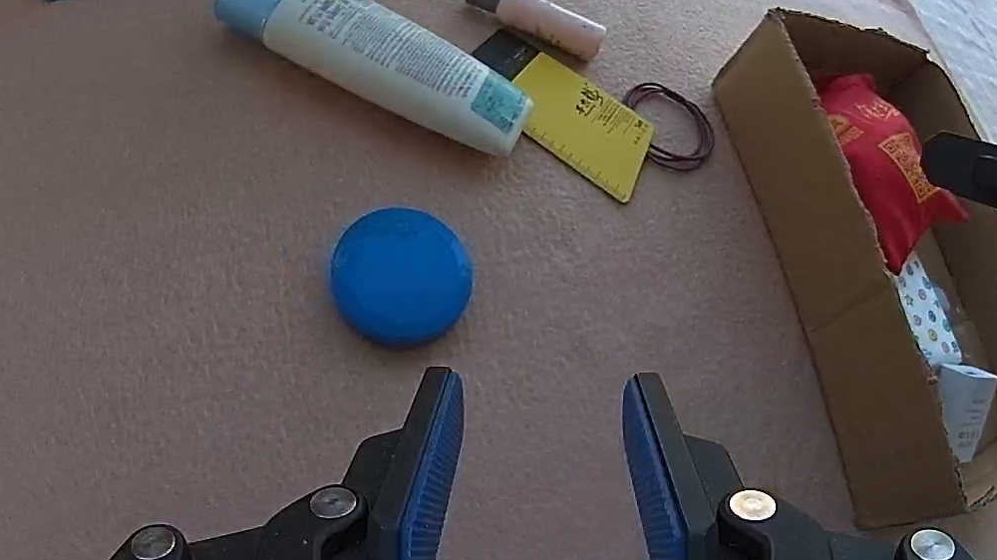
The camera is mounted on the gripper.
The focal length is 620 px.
Taking x to grow rightward, would the offset dx = x_object - x_centre for the cardboard box at (879, 388) be negative or positive? Answer in JSON.
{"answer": "positive"}
Sliding a ruler held flat across the picture from its bottom edge upward, which of the bottle at (309, 19) or the round blue lid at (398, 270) does the ruler reach first? Answer in JSON.
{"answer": "the round blue lid"}
